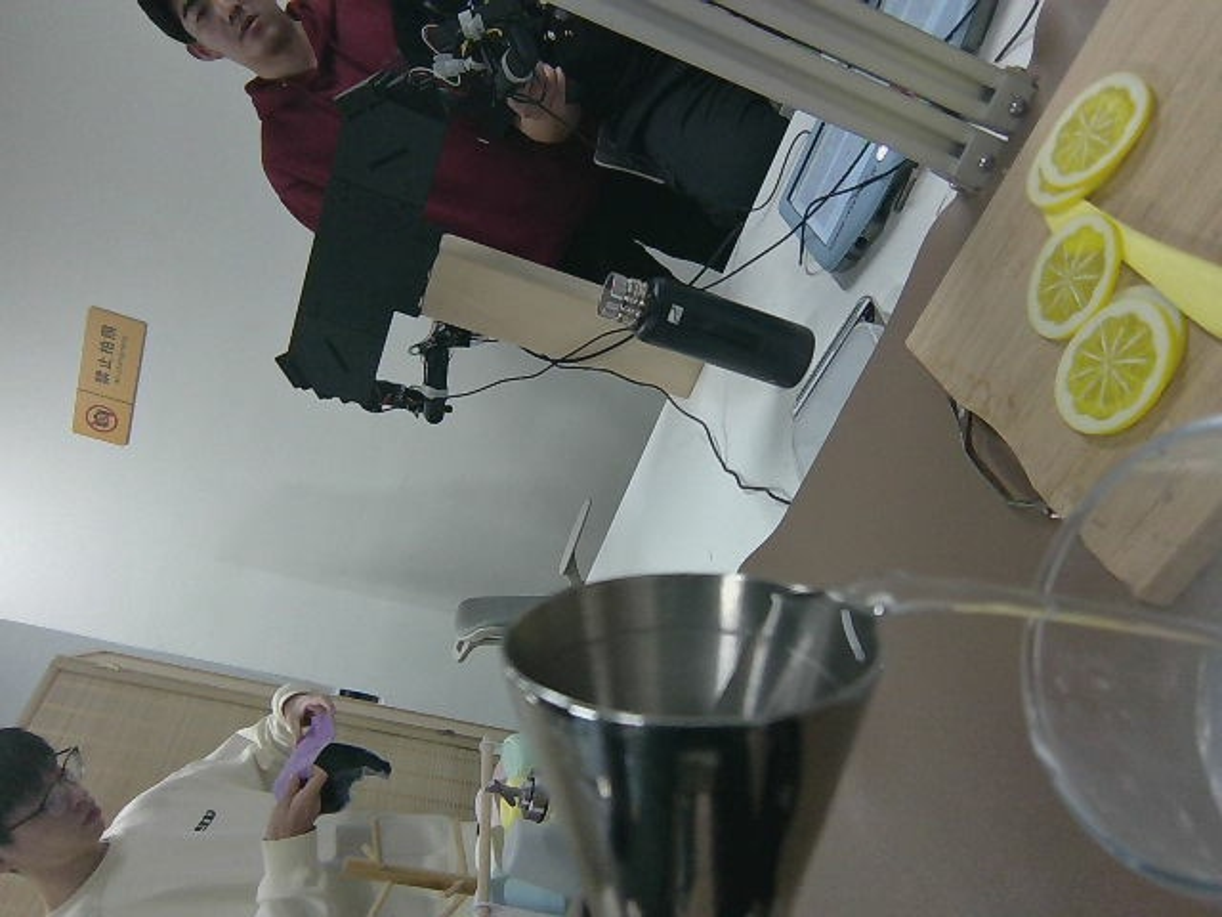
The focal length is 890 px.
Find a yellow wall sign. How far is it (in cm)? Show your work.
Location: (111, 375)
Opposite edges: (79, 371), (138, 380)
Size in the image = √((138 − 79)² + (380 − 371)²) = 60 px
Actual size ≈ 15.9 cm
Depth = focal length × actual size ÷ size in the image = 890 × 15.9 ÷ 60 = 235.8 cm
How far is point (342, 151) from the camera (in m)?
1.071
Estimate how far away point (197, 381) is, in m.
2.540
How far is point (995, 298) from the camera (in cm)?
46.7
